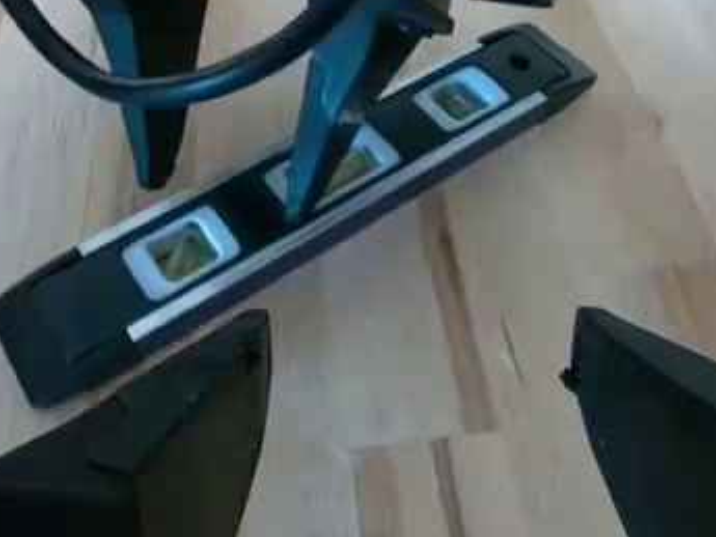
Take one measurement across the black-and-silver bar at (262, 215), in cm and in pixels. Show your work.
Actual span ≈ 22.5 cm
Edges: (11, 358), (559, 47)
Span in the image = √((559 − 11)² + (358 − 47)²) = 630 px
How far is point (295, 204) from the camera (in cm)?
21.1
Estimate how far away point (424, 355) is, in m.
0.205
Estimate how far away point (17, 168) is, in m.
0.247
